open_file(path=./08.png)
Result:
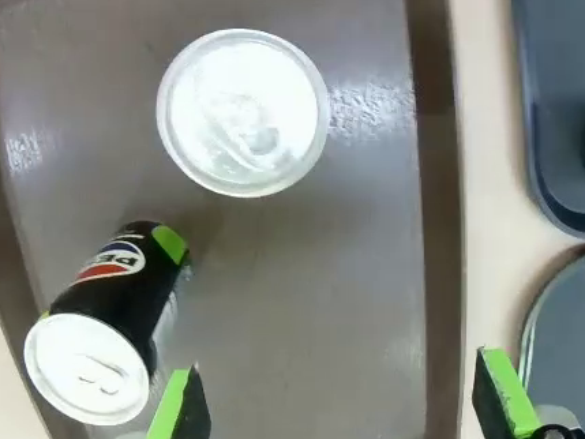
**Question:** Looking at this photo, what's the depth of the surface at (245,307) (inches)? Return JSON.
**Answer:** {"estimate_in": 11.7}

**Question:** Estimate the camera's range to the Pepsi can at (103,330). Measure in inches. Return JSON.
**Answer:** {"estimate_in": 6.7}

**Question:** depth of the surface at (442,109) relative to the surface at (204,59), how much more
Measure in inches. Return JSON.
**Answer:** {"estimate_in": 4.4}

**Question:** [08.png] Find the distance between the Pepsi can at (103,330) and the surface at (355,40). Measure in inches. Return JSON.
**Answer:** {"estimate_in": 7.6}

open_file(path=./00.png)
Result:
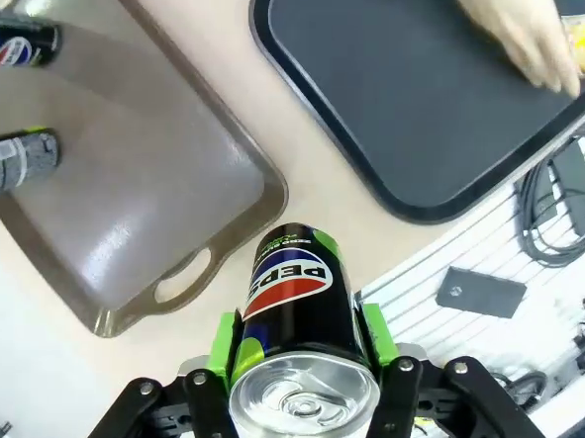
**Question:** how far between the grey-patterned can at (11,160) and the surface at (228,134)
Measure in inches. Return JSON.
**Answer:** {"estimate_in": 7.7}

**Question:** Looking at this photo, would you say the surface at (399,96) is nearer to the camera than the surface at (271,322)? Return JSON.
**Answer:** {"estimate": false}

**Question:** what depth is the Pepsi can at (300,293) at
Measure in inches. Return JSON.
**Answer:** {"estimate_in": 5.3}

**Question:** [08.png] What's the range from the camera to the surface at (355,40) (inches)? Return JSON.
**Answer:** {"estimate_in": 10.0}

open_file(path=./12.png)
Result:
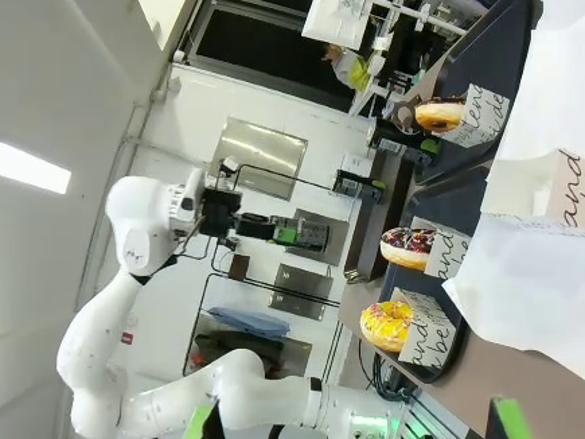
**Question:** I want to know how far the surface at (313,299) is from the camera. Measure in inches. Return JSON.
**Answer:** {"estimate_in": 186.5}

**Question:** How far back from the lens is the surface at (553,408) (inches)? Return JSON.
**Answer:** {"estimate_in": 11.9}

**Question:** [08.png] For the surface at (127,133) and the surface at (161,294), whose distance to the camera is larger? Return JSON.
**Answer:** {"estimate": "surface at (127,133)"}

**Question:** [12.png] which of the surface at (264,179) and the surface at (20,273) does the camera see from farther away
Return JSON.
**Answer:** {"estimate": "surface at (264,179)"}

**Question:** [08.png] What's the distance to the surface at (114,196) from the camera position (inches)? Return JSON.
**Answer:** {"estimate_in": 10.8}

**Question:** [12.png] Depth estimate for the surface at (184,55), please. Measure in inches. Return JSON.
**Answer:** {"estimate_in": 181.0}

